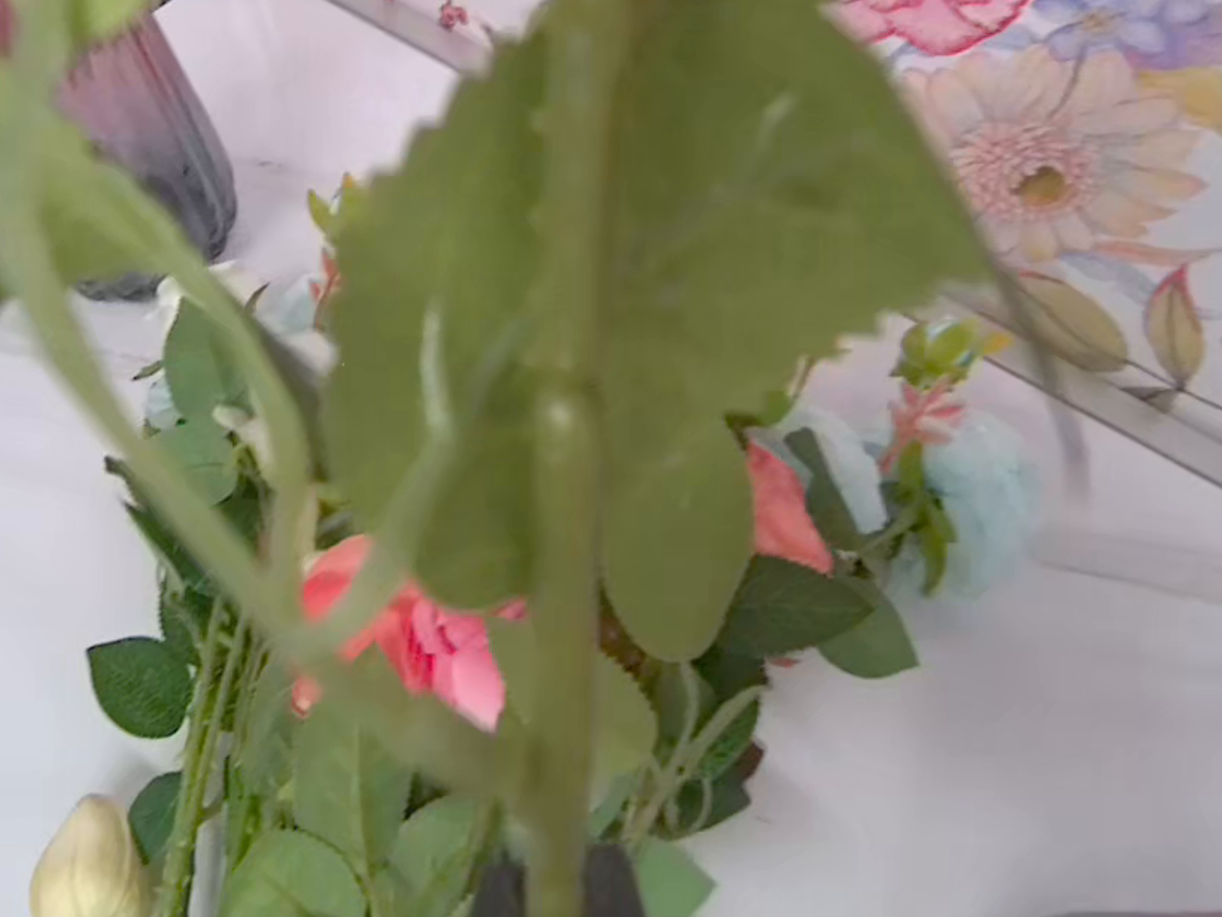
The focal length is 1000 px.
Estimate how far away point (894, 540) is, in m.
0.391
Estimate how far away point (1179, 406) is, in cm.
46.5
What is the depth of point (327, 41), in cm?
62.5
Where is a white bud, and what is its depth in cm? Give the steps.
Location: (84, 883)
Edges: (34, 873), (144, 866)
Size in the image = √((144 - 34)² + (873 - 866)²) = 110 px
Physical size ≈ 3.4 cm
Distance = focal length × physical size / size in the image = 1000 × 3.4 / 110 = 30.9 cm
